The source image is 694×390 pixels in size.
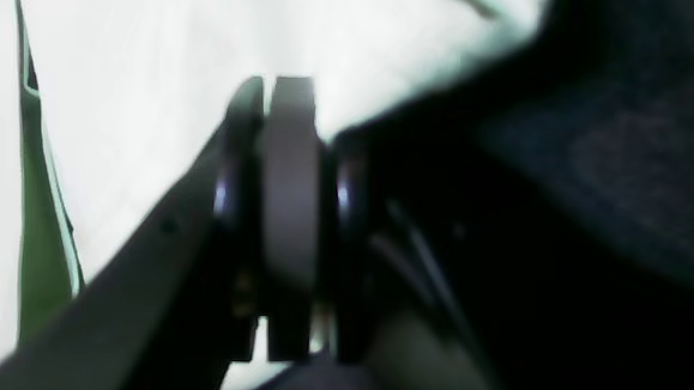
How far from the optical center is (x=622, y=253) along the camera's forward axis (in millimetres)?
94

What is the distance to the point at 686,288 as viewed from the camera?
89 millimetres

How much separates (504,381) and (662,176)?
4.5cm

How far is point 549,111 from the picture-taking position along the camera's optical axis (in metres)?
0.10

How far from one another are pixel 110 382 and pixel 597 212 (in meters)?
0.07

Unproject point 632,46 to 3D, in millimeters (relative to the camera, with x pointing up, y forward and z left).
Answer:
(21, 92, -39)

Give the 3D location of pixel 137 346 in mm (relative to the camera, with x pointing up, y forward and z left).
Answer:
(-15, 64, 21)

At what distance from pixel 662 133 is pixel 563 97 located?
14 millimetres

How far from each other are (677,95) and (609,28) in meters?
0.01

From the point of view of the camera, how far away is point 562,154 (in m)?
0.10

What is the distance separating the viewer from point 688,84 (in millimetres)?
88

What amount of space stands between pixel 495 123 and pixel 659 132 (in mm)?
22

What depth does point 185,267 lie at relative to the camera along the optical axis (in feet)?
0.25

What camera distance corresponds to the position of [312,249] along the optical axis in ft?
0.30

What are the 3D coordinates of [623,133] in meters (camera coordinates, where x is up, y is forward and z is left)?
(0.009, 0.094, -0.038)

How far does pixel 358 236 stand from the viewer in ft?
0.30

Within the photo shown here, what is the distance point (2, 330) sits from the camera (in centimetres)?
27.4

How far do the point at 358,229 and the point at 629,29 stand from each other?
0.05 metres
